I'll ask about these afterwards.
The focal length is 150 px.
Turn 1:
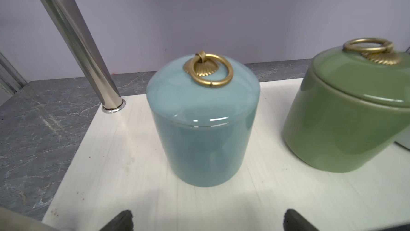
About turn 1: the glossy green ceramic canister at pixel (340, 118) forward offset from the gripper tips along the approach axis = 3.8 centimetres
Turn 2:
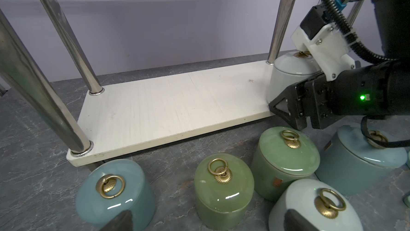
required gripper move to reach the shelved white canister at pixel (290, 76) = 13.5 centimetres to the right, 5.0 centimetres up, 19.2 centimetres forward
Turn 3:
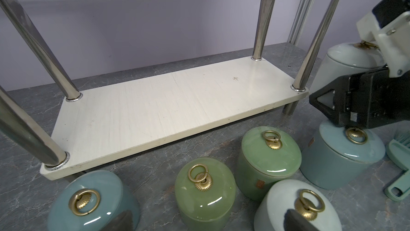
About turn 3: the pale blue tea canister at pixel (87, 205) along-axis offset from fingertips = 5.1 centimetres
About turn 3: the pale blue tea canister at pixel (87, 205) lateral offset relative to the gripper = 12.5 centimetres to the left
